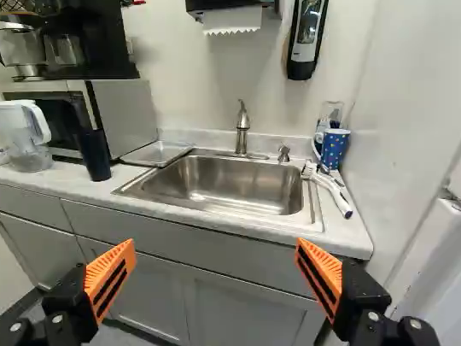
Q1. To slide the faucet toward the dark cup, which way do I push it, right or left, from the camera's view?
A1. left

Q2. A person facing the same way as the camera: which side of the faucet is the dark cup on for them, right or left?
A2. left

